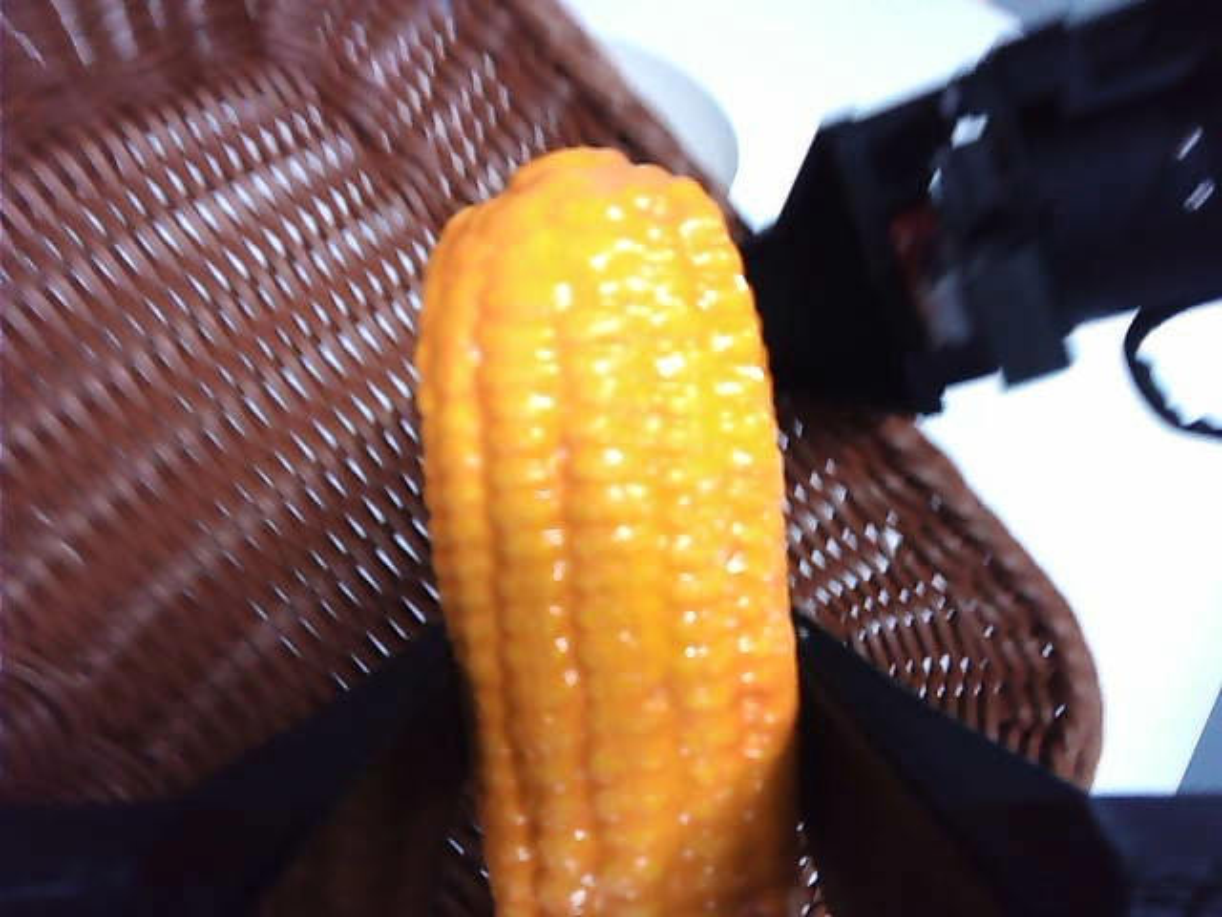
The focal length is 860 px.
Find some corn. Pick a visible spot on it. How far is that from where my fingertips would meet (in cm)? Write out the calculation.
Where the fingertips would meet: at (624, 634), depth ≈ 13.3 cm
Corn: at (604, 495), depth ≈ 9.7 cm
Ahead = object depth - fingertip depth = 9.7 - 13.3 = -3.6 cm
Right of the fingertips ≈ -0.2 cm
Down from the fingertips ≈ -2.3 cm
Straight-line distance = sqrt(ahead^2 + right^2 + down^2) = sqrt((-3.6)^2 + (-0.2)^2 + (-2.3)^2) = 4.3 cm
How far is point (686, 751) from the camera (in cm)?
10.0
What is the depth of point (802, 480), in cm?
25.5
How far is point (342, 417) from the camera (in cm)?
21.8
